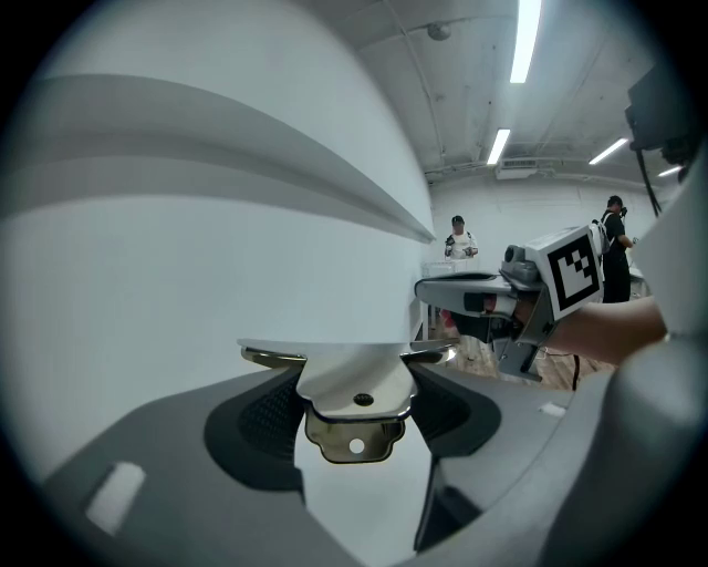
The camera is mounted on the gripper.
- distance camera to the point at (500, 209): 281 cm
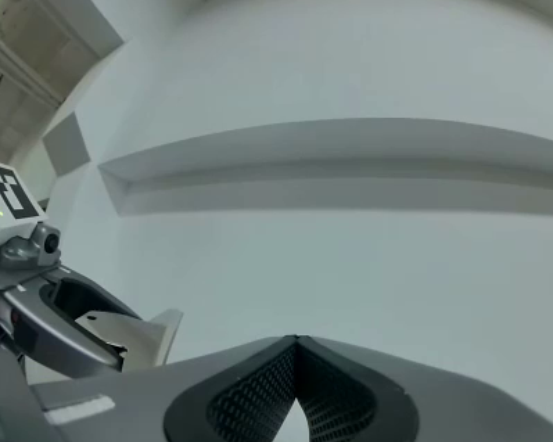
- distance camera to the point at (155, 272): 63 cm
